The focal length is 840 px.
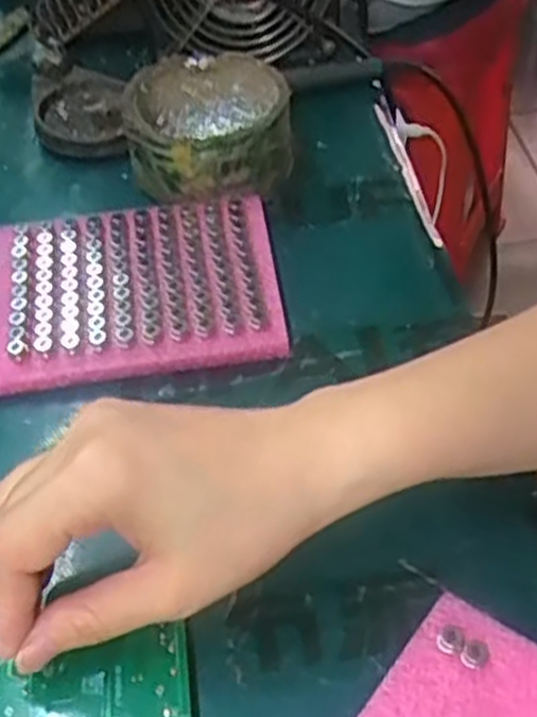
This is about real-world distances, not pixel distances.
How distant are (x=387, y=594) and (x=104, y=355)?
16.6cm

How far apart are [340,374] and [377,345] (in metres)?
0.026

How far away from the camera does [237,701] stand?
282 mm

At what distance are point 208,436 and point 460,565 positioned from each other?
0.396ft

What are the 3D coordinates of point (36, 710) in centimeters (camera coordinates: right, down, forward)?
(-7.9, 11.9, 27.3)

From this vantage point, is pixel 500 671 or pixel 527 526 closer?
pixel 500 671

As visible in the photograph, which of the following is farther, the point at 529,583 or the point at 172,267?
the point at 172,267

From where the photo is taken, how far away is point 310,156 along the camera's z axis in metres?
0.490

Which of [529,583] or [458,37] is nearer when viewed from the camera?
[529,583]

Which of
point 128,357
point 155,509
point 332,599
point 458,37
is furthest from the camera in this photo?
point 458,37

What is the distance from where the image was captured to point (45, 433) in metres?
0.366

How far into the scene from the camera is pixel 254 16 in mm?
526

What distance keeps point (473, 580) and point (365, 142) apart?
0.925ft

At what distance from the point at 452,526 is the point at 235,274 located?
160mm

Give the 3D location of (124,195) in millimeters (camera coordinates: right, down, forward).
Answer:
(-79, -87, 480)

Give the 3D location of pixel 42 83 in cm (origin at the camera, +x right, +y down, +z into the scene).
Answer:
(-13.2, -15.8, 52.4)

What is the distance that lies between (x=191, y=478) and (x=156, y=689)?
0.261ft

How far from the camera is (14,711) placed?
27.3 centimetres

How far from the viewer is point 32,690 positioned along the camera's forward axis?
10.93 inches

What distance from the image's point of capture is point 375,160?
490 millimetres

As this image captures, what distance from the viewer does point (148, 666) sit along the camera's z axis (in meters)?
0.283

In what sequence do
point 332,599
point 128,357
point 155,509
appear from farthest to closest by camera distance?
point 128,357 > point 332,599 > point 155,509

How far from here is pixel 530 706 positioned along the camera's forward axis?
0.865ft
